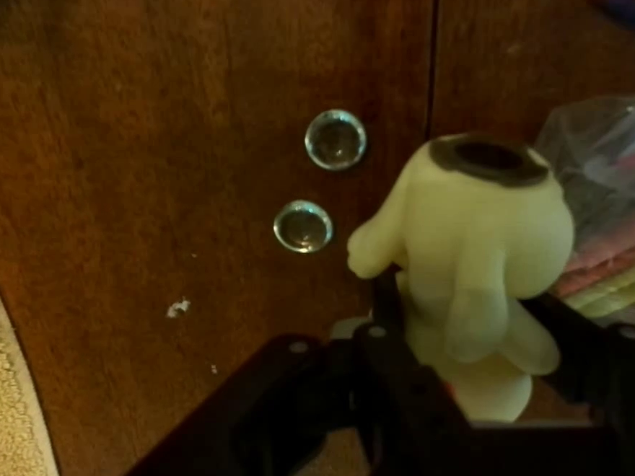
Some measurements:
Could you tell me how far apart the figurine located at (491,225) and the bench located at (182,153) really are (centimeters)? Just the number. 10.3
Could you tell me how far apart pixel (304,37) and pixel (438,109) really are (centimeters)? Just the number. 4.6
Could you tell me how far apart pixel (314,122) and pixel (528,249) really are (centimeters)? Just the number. 7.6
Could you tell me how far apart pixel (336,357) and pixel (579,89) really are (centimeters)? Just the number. 11.0
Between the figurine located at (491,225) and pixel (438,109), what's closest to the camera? figurine located at (491,225)
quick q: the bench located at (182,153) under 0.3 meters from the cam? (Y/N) Y
